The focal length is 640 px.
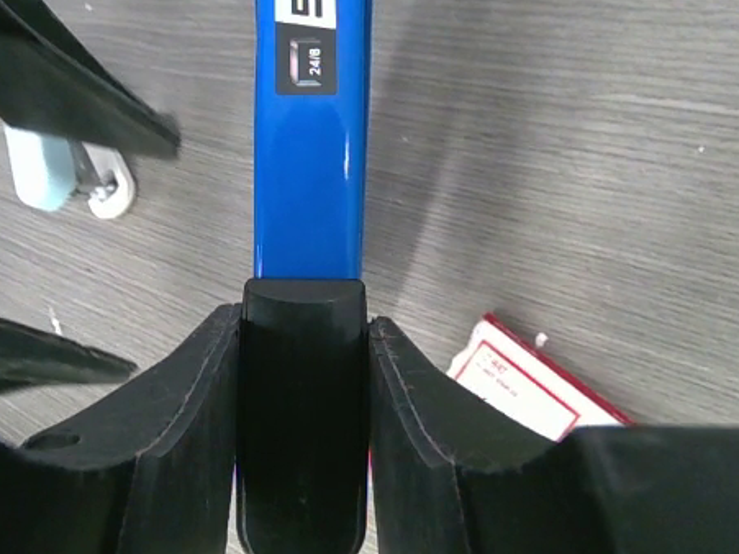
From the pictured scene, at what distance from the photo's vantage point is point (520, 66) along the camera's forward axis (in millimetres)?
243

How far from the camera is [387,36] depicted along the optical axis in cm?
26.7

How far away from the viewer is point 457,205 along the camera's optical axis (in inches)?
10.08

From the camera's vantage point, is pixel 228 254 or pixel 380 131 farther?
pixel 228 254

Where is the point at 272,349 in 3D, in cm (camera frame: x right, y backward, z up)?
(-1.9, -12.7, -1.4)

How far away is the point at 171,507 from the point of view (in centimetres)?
7.6

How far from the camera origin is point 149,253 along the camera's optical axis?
1.089 feet

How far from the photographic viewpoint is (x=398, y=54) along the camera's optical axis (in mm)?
265

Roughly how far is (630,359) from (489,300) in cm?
5.3

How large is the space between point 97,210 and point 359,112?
25.1 centimetres

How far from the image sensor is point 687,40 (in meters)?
0.22

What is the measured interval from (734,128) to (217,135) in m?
0.22

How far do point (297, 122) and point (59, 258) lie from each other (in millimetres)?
292

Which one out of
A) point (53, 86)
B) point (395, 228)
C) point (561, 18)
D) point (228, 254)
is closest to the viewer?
point (53, 86)

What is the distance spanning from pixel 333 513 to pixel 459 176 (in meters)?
0.16

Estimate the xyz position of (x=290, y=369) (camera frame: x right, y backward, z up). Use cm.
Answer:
(-1.6, -12.8, -1.8)

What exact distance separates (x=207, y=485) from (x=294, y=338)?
3.5cm

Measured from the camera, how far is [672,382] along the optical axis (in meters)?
0.23

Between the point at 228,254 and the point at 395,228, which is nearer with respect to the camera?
the point at 395,228

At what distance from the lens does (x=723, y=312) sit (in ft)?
0.71

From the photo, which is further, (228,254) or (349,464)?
(228,254)

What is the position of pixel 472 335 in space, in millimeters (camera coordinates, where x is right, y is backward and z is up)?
(38, -244, -21)

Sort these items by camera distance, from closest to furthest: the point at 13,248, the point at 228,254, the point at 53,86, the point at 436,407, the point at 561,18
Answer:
the point at 436,407
the point at 53,86
the point at 561,18
the point at 228,254
the point at 13,248
